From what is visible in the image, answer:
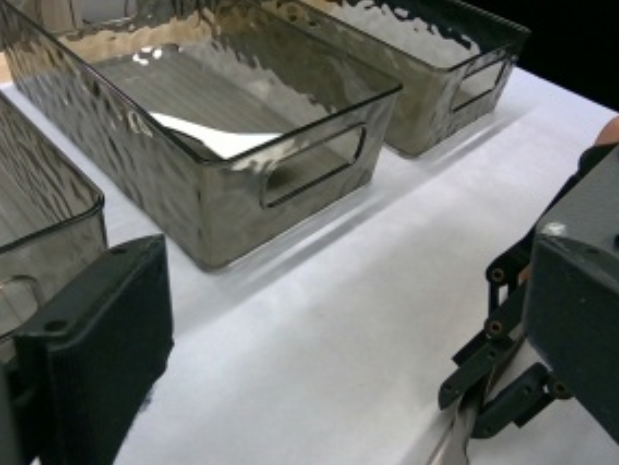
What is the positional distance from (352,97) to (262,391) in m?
0.207

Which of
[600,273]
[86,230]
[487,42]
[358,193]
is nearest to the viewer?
[600,273]

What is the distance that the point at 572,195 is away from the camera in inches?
4.63

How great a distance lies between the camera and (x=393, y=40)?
1.654 ft

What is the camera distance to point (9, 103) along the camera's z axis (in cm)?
22.2

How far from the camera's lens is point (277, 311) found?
253 millimetres

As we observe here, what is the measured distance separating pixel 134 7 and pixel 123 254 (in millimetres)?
397

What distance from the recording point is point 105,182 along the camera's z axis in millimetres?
304

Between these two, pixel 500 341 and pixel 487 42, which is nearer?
pixel 500 341

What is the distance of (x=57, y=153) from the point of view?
0.202 m

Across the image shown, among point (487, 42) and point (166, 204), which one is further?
point (487, 42)

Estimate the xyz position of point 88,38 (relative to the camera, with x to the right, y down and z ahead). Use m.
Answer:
(-0.187, -0.164, 0.397)

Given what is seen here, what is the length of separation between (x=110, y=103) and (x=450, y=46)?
0.345 metres

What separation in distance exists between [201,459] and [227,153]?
0.634 ft

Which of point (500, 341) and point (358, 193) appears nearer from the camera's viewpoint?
point (500, 341)

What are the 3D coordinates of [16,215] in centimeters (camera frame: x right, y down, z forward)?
(-16.7, -1.0, 26.9)

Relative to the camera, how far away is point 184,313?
0.243m

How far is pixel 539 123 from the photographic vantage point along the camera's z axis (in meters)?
0.455

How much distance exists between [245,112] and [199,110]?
0.120 ft

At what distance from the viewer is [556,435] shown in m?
0.224

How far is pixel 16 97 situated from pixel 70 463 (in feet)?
1.233

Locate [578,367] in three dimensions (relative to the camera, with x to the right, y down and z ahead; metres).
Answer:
(0.046, 0.023, 0.080)

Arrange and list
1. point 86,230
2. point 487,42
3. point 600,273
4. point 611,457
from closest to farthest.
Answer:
point 600,273 → point 86,230 → point 611,457 → point 487,42
